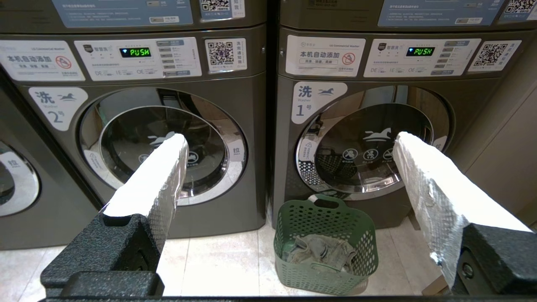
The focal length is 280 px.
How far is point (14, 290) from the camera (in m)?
1.154
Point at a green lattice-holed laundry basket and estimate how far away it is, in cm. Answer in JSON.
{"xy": [325, 218], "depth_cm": 116.5}
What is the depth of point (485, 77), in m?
0.771
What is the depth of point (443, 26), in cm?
64.2
